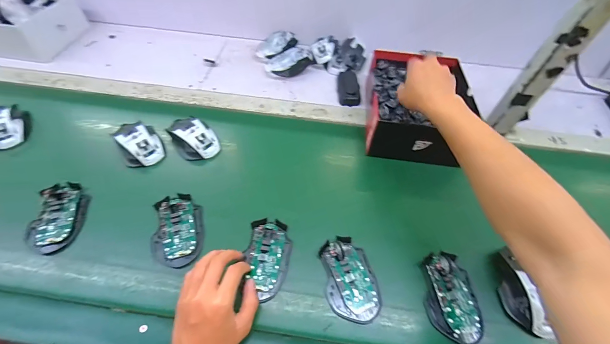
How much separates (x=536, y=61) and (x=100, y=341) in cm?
76.1

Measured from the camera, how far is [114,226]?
450mm

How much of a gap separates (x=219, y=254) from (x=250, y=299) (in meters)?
0.071

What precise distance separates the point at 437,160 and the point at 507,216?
19.6cm

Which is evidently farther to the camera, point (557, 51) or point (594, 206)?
point (594, 206)

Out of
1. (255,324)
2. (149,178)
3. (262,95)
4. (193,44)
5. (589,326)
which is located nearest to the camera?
(589,326)

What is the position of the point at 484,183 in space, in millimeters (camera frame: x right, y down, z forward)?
(216, 13, 331)

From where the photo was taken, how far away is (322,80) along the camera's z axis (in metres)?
0.674

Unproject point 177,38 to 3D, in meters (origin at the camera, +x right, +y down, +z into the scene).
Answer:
(-0.358, -0.373, 0.770)

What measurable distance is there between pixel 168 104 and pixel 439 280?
2.022ft

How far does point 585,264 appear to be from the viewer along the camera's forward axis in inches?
9.32

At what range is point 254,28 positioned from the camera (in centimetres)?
146.6

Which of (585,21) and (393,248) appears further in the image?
(393,248)

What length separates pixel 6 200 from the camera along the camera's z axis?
17.65 inches

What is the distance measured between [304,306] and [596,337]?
28.6 cm

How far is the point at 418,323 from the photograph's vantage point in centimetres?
37.0

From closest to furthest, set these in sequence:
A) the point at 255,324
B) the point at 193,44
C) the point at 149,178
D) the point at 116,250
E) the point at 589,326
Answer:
the point at 589,326 → the point at 255,324 → the point at 116,250 → the point at 149,178 → the point at 193,44

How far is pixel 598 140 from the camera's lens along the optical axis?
0.603 meters

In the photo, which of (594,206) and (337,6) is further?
(337,6)

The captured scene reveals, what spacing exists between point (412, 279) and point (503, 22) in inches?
28.09

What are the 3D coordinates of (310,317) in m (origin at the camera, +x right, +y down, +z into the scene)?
(0.007, 0.196, 0.372)

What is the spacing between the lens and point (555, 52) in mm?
435

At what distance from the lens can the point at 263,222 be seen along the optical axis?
1.433ft
